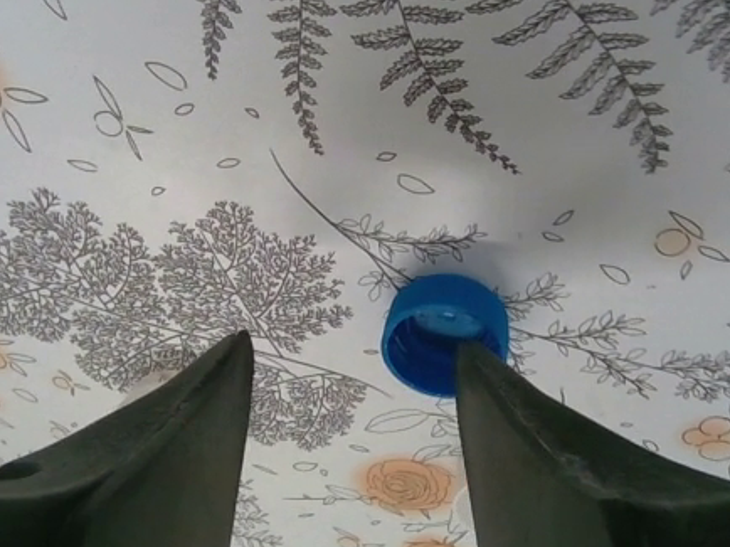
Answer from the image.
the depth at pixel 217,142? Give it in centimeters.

About 15.2cm

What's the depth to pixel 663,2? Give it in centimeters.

About 11.9cm

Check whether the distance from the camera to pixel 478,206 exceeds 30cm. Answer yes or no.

No

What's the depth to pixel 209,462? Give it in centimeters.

About 10.7cm

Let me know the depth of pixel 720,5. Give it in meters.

About 0.118m

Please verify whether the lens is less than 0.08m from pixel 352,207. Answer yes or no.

No

